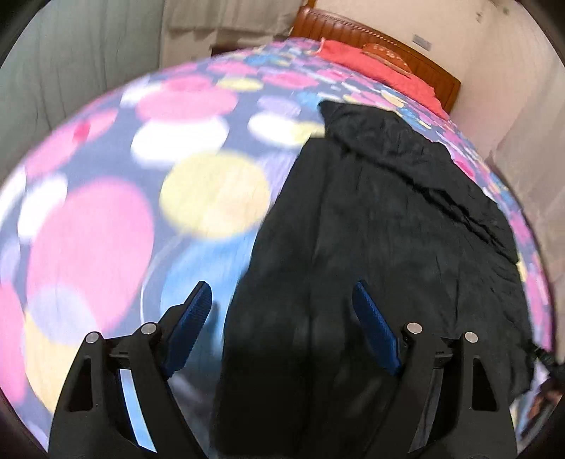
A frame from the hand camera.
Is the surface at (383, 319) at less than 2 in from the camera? No.
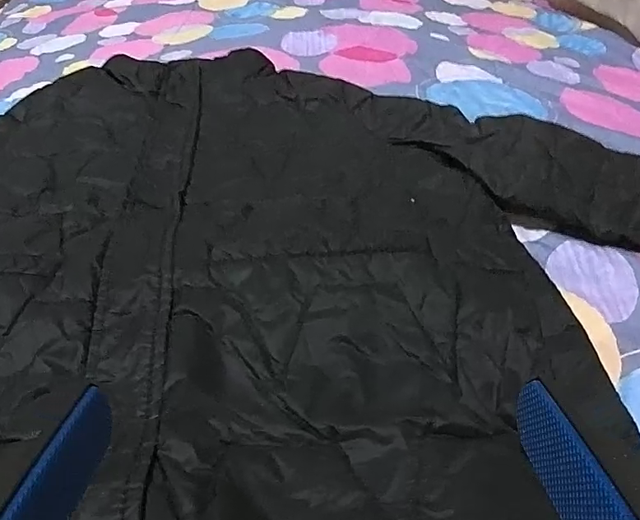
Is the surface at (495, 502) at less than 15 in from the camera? Yes.
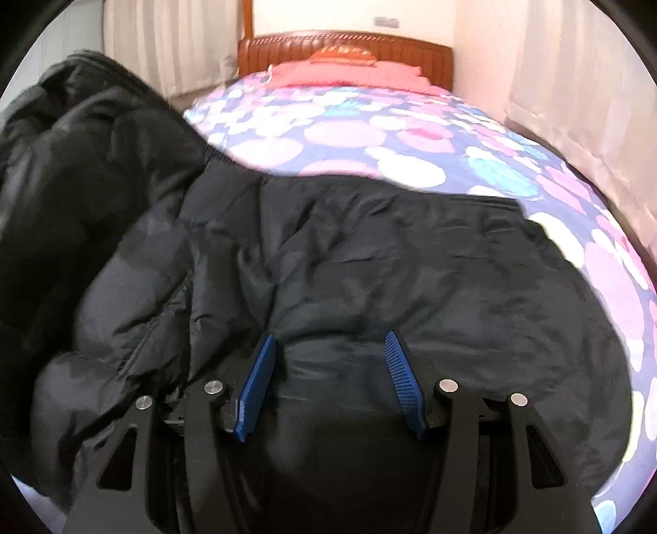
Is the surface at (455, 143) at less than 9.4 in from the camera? No.
